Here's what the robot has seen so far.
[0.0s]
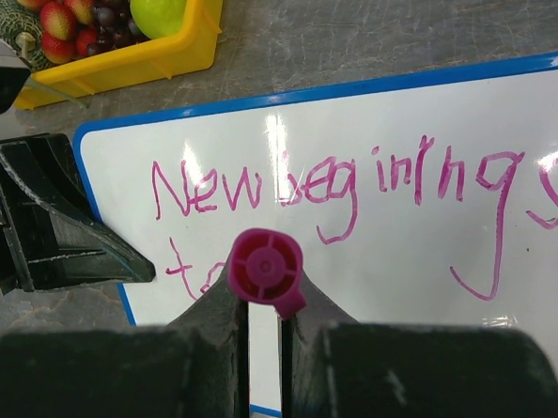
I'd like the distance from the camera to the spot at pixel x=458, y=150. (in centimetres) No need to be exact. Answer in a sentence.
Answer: The depth of the spot at pixel x=458, y=150 is 15 cm.
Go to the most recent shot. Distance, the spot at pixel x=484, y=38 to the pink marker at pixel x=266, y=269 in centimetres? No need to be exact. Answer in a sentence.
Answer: Between the spot at pixel x=484, y=38 and the pink marker at pixel x=266, y=269, the distance is 31 cm.
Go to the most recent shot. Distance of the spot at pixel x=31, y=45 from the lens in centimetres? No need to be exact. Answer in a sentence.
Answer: Along the camera's viewing axis, the spot at pixel x=31, y=45 is 44 cm out.
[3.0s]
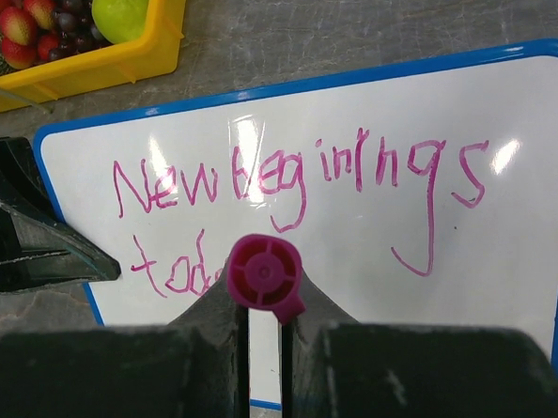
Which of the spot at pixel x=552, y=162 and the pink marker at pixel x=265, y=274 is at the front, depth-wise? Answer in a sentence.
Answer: Checking the spot at pixel x=552, y=162 against the pink marker at pixel x=265, y=274, the one with less depth is the pink marker at pixel x=265, y=274.
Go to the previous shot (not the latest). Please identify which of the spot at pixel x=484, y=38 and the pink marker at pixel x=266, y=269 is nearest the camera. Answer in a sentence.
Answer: When the spot at pixel x=484, y=38 and the pink marker at pixel x=266, y=269 are compared by distance to the camera, the closer is the pink marker at pixel x=266, y=269.
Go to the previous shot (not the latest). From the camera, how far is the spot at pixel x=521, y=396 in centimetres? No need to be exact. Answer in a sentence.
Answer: In camera coordinates, the spot at pixel x=521, y=396 has a depth of 3 cm.
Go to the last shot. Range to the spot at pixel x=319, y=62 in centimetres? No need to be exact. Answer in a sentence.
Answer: The distance between the lens and the spot at pixel x=319, y=62 is 35 cm.
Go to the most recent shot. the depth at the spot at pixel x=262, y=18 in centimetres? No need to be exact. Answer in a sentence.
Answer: The estimated depth of the spot at pixel x=262, y=18 from the camera is 39 cm.
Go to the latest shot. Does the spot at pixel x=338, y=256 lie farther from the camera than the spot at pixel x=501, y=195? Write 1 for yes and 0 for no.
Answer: 1
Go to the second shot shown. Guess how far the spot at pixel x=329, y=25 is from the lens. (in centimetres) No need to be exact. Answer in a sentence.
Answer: The spot at pixel x=329, y=25 lies at roughly 35 cm from the camera.
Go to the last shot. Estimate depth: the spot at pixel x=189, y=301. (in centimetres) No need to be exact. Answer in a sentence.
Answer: The distance from the camera to the spot at pixel x=189, y=301 is 24 cm.
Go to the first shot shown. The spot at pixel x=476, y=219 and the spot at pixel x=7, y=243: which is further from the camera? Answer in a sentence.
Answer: Of the spot at pixel x=476, y=219 and the spot at pixel x=7, y=243, the one with the larger depth is the spot at pixel x=7, y=243.
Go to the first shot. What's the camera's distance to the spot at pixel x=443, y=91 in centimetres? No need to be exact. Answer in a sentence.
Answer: In camera coordinates, the spot at pixel x=443, y=91 has a depth of 15 cm.
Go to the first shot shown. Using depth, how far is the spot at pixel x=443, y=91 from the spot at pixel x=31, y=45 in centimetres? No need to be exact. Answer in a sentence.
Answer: Measured point to point, the spot at pixel x=443, y=91 and the spot at pixel x=31, y=45 are 50 cm apart.
